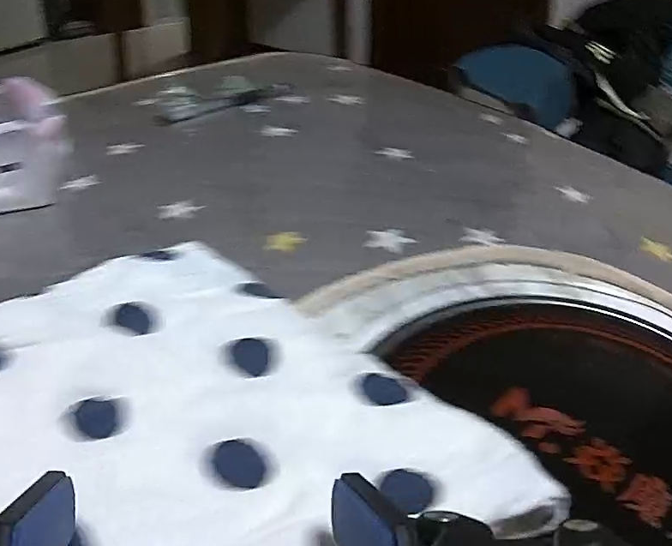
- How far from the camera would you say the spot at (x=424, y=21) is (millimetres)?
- The depth is 2609 mm.
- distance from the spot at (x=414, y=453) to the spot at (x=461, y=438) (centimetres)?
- I'd say 1.9 cm.
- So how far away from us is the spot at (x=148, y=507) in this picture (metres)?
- 0.171 m from the camera.
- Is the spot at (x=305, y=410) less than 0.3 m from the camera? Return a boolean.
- True
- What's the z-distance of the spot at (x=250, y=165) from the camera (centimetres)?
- The camera is 44.9 cm from the spot at (x=250, y=165).
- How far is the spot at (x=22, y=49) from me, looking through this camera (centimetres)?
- It's about 404.7 cm away.
